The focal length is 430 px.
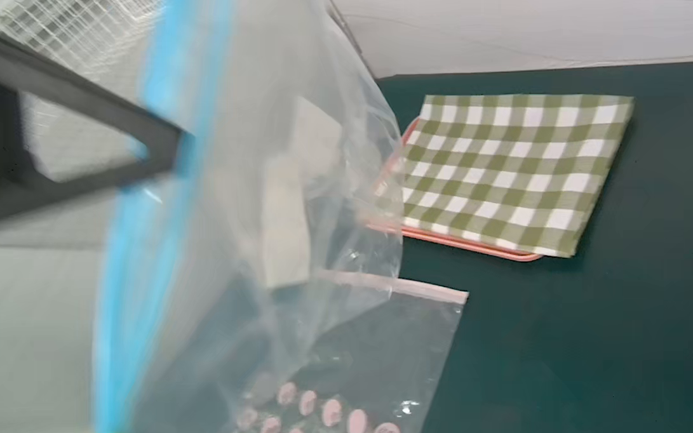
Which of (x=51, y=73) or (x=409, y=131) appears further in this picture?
(x=409, y=131)

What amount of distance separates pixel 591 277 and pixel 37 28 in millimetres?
692

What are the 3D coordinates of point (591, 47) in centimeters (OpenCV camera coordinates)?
(34.3, -22.0, 56.5)

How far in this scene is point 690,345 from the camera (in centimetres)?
31.0

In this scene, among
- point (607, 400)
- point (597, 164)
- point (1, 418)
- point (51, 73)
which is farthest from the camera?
point (1, 418)

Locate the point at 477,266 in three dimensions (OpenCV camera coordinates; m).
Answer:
(0.156, 0.055, 0.482)

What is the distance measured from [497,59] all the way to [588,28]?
0.15 metres

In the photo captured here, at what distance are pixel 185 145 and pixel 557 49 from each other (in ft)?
1.96

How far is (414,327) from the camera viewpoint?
18.89 inches

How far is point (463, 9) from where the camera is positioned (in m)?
0.66

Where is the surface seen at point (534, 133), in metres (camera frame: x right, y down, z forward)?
(0.251, -0.103, 0.542)

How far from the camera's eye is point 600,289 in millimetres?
382

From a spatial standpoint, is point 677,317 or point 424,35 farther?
point 424,35

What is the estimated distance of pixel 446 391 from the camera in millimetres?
413

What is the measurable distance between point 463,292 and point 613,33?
0.38m

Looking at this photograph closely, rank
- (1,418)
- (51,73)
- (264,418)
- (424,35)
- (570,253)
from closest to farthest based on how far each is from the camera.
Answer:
1. (51,73)
2. (570,253)
3. (264,418)
4. (1,418)
5. (424,35)

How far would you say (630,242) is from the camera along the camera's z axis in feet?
1.28

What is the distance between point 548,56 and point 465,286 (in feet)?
1.22

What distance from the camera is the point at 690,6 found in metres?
0.46

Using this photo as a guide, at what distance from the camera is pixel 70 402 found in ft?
2.19

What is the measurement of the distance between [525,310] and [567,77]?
0.35 m

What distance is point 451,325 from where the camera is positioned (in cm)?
45.4

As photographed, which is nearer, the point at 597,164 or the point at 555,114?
the point at 597,164
